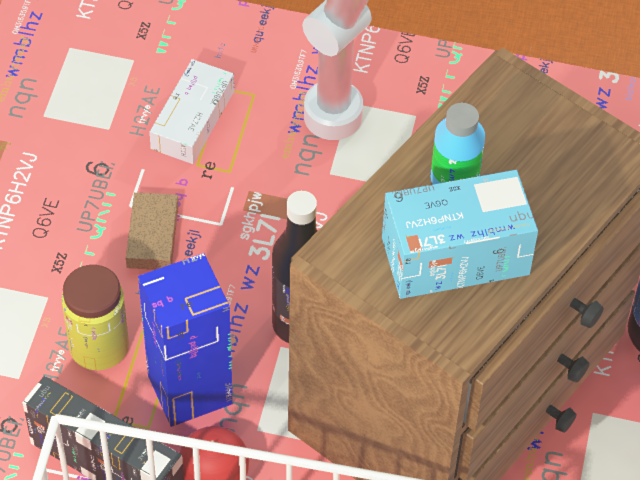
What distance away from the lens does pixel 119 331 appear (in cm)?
219.7

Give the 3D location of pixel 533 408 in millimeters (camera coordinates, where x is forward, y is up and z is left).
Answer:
(2111, -172, -218)

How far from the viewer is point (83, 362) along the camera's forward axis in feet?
7.316

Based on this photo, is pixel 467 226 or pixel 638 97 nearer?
pixel 467 226

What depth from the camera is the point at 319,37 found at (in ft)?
7.486

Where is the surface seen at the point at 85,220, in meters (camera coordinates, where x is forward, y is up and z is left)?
(2.353, 0.022, 0.267)

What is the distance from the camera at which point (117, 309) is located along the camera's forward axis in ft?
7.106

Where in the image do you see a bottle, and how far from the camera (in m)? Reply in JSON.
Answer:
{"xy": [458, 145], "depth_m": 1.921}

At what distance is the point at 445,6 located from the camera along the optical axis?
3596 mm

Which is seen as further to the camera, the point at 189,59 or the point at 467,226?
the point at 189,59

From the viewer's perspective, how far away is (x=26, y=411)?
6.989 ft

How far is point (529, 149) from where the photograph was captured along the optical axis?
6.612ft

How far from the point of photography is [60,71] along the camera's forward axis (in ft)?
8.106

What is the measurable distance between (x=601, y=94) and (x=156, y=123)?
53.2cm

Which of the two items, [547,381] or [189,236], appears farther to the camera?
[189,236]

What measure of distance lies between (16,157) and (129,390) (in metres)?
0.341

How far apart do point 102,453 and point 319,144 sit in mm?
509

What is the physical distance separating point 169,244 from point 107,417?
10.72 inches
